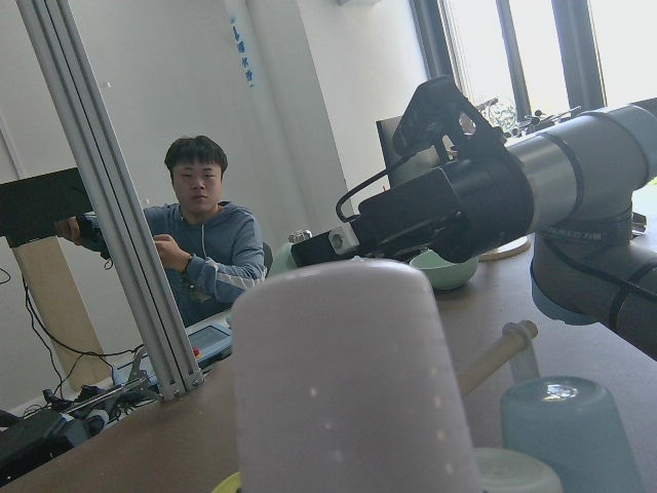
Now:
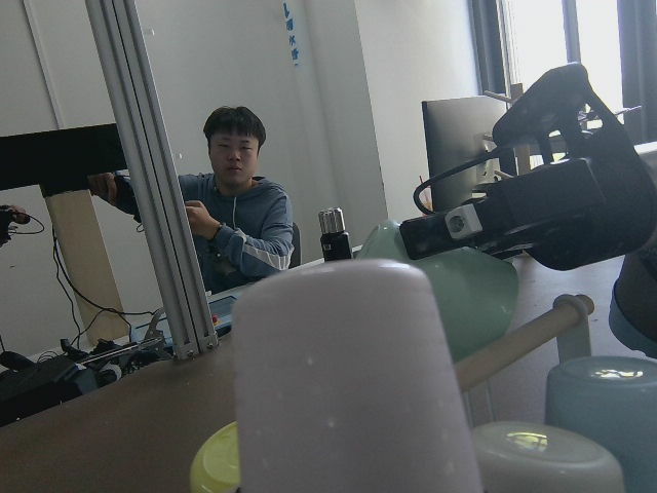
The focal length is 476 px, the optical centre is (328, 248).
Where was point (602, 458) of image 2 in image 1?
[546, 476]
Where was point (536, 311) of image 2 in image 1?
[502, 316]
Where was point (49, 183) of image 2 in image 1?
[16, 234]
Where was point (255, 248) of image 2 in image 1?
[227, 275]
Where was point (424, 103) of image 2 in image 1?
[378, 122]
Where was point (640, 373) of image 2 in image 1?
[575, 391]
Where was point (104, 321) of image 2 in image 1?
[85, 366]
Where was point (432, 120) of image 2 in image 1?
[387, 137]
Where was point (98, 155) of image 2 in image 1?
[62, 201]
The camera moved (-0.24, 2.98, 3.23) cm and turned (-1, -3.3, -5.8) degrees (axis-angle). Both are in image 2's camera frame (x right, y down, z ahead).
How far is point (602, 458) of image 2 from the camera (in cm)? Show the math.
Match in image 1: (546, 476)
Lens distortion: small
Without the rotation = (546, 476) rotated by (1, 3.3, 5.8) degrees = (553, 494)
Disparity in x = 553 − 602 = -49 px
Pixels from centre = 553 − 328 = 225 px
Depth = (focal length × move right − pixels from centre × move ahead) / disparity = (476 × (-0.24) − 225 × 3.23) / (-49) = (-114.24 − 726.75) / (-49) = -840.99 / (-49) = 17.2 cm
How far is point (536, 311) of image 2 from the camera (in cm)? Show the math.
Match in image 1: (502, 316)
Lens distortion: small
Without the rotation = (502, 316) rotated by (1, 3.3, 5.8) degrees = (526, 328)
Disparity in y = 328 − 311 = 17 px
Pixels from centre = 328 − 248 = 80 px
Depth = (focal length × move down − pixels from centre × move ahead) / disparity = (476 × 2.98 − 80 × 3.23) / 17 = (1418.48 − 258.4) / 17 = 1160.08 / 17 = 68.2 cm
